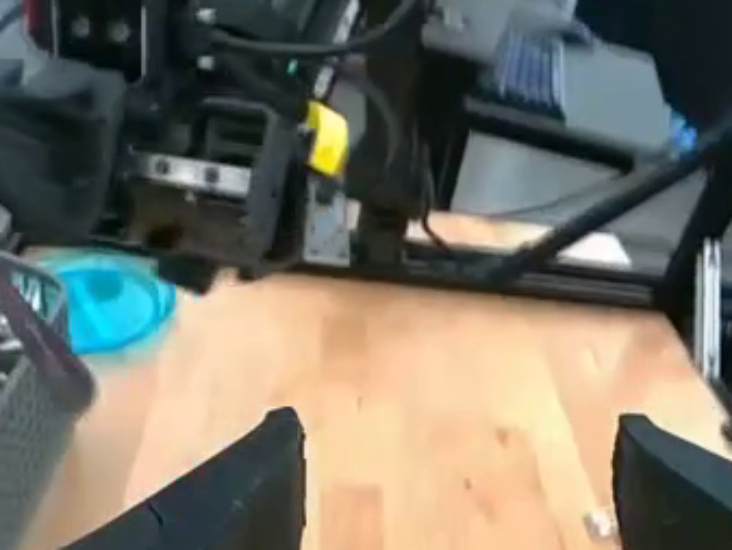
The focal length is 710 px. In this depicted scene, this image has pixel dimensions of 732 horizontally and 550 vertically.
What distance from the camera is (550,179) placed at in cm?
118.0

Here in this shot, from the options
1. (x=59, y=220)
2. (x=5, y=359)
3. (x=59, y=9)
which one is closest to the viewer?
(x=59, y=220)

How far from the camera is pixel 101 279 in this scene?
0.707 m

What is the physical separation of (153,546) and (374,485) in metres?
0.513

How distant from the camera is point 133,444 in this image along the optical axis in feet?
1.812

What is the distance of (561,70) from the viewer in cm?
131.3

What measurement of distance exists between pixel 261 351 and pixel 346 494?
17.8cm

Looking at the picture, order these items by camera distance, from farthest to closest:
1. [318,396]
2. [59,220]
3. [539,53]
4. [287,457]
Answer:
1. [539,53]
2. [318,396]
3. [59,220]
4. [287,457]

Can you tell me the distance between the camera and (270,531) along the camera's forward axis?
0.081 metres

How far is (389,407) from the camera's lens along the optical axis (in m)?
0.630

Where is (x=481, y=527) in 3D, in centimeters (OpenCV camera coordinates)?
(9.1, 19.8, 53.7)

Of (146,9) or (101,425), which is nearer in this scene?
(146,9)

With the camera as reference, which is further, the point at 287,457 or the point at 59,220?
the point at 59,220

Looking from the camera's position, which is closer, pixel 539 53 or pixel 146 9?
pixel 146 9

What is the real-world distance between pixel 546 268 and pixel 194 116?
2.071 ft

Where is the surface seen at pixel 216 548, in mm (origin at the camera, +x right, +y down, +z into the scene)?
(-14, 25, 64)

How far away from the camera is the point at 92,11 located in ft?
0.973

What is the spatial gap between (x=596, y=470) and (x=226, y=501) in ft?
1.959

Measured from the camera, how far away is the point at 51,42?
0.995 ft

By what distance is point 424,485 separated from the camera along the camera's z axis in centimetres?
56.1

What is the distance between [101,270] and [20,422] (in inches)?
11.93

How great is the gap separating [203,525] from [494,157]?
1174 mm

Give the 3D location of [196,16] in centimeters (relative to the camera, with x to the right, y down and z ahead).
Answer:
(-7.1, -10.8, 30.7)
